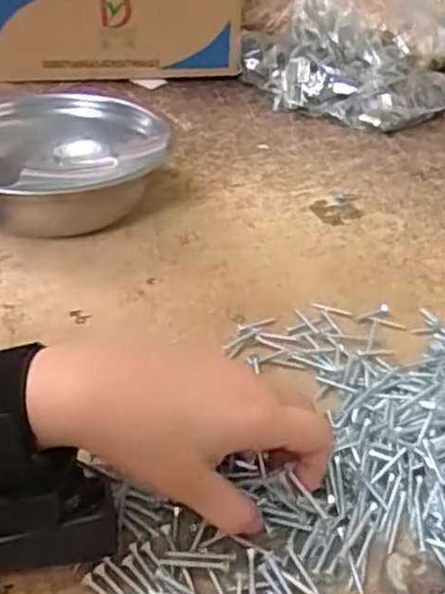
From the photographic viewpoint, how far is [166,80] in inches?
34.39

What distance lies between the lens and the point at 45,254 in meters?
0.543

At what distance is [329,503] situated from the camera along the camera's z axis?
0.365m

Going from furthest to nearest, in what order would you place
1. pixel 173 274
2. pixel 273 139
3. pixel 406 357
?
pixel 273 139 → pixel 173 274 → pixel 406 357

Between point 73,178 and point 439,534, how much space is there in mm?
333

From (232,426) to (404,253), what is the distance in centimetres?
30.9

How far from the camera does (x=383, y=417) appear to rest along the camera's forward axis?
41.1 centimetres

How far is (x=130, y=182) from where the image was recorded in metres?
0.531

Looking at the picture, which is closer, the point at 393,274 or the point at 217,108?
the point at 393,274

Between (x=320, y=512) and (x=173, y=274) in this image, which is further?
(x=173, y=274)

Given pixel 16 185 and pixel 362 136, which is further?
pixel 362 136

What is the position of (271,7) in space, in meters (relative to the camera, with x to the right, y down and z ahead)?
(0.072, -0.428, 0.972)

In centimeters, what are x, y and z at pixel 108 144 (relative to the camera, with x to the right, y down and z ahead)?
(-10.9, -14.6, 64.7)

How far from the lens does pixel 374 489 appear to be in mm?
376

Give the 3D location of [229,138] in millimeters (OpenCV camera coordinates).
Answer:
(8, -177, 746)

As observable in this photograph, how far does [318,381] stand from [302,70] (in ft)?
1.628

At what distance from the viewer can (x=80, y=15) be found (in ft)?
2.629

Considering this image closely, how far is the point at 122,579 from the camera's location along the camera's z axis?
0.337m

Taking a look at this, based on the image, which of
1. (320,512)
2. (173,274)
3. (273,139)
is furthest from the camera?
(273,139)

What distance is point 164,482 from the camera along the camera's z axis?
0.322 meters

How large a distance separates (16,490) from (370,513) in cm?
17.8

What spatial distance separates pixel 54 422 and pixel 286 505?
0.420 feet

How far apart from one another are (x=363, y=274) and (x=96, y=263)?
21.5 cm
